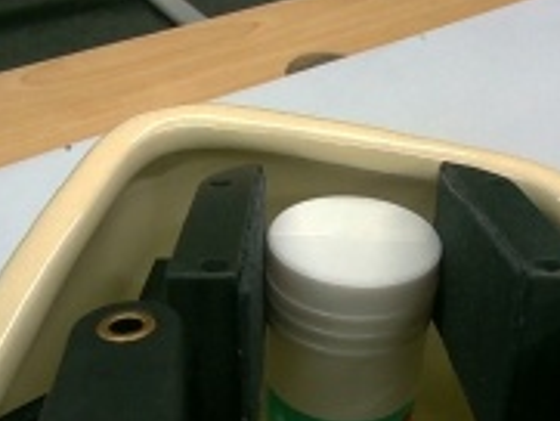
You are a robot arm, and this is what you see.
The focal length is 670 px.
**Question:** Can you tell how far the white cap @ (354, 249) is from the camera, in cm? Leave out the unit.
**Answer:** 9.3

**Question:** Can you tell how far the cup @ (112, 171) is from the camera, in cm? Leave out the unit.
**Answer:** 10.2

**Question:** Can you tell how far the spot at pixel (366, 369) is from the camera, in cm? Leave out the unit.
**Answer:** 9.3

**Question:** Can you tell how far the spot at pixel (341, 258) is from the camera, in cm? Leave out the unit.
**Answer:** 9.2

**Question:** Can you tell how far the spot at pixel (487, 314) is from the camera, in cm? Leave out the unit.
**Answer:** 7.9

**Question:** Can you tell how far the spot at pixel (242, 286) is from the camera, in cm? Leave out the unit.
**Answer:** 7.5

